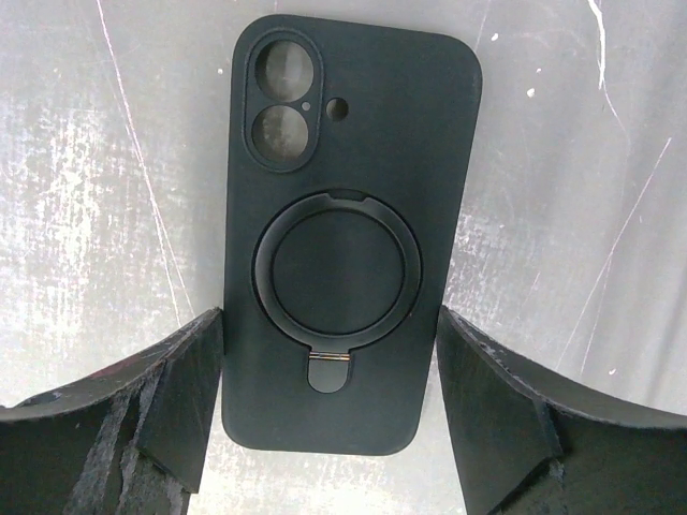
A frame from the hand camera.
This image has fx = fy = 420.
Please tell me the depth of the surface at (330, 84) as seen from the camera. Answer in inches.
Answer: 4.8 in.
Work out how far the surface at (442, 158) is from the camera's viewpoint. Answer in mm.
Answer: 132 mm.
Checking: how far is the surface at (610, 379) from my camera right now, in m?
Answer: 0.172 m.
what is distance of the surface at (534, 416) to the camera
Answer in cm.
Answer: 7.4 cm.
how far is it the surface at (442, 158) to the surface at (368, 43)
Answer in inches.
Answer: 1.6 in.
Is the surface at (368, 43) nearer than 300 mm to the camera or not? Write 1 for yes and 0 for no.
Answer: 1
